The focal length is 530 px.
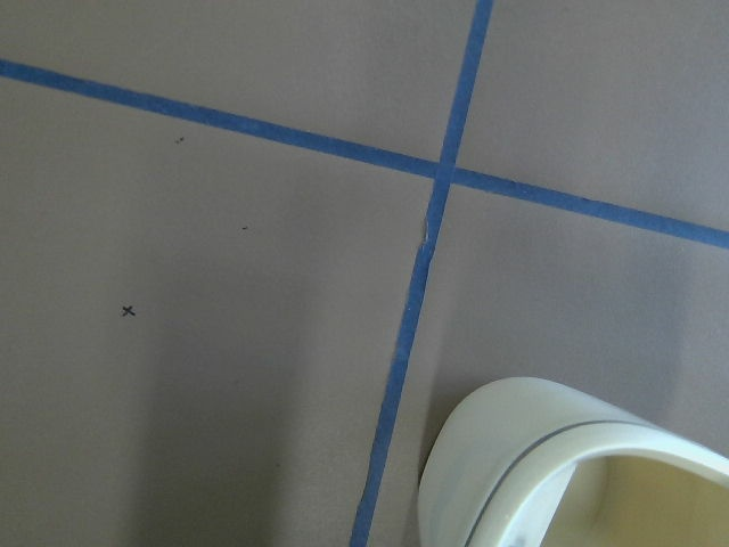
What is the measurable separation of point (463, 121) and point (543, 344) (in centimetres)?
14.6

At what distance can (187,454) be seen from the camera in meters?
0.321

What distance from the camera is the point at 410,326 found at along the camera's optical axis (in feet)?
1.060

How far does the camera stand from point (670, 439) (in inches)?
7.66

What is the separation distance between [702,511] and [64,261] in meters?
0.375

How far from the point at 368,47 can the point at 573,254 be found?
179 mm

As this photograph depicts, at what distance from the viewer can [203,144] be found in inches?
12.54

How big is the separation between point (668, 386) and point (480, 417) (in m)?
0.144

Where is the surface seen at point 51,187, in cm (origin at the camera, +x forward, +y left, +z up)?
(31.7, 18.9, 5.1)

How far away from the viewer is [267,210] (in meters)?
0.320

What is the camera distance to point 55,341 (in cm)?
31.8

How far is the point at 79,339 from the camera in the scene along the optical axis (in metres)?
0.318

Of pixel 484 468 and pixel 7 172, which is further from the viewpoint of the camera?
pixel 7 172

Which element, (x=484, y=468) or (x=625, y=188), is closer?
(x=484, y=468)

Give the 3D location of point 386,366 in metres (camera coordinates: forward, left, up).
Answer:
(0.323, -0.013, -0.058)

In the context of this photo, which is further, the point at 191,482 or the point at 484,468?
the point at 191,482

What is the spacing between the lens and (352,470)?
324mm

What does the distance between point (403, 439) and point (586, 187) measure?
191 mm

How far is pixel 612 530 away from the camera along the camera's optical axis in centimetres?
31.6

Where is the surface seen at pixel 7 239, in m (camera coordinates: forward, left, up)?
(0.316, 0.216, 0.019)

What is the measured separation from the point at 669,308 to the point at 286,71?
0.911 feet
